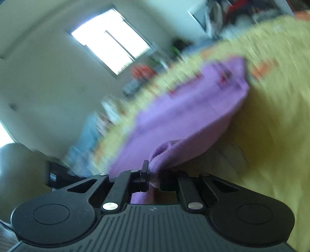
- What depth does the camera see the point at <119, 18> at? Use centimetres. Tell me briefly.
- In this image, the depth of the point at <119, 18> is roughly 231.6cm.
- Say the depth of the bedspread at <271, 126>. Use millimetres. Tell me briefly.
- From the lens, the bedspread at <271, 126> is about 145mm away.
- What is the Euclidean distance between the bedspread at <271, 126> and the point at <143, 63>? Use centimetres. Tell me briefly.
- The distance of the bedspread at <271, 126> from the point at <143, 63> is about 279.3cm.
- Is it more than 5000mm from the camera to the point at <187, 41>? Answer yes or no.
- no
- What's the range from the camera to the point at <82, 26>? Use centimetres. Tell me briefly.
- Along the camera's viewing axis, the point at <82, 26> is 203.6cm out.
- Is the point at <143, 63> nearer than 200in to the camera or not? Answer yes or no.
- yes
